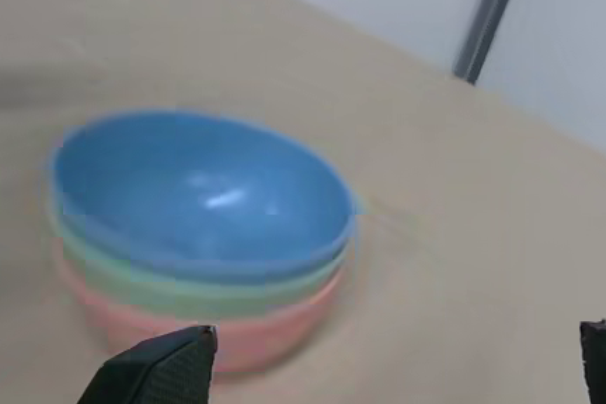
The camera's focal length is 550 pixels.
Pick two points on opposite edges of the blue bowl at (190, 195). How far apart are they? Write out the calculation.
True size: about 13.0 cm
Edge pixels: (53, 172), (354, 223)
Size in pixels = sqrt((354 - 53)^2 + (223 - 172)^2) = 305 px
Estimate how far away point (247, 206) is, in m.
0.299
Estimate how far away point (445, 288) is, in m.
0.361
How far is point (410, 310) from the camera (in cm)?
33.5
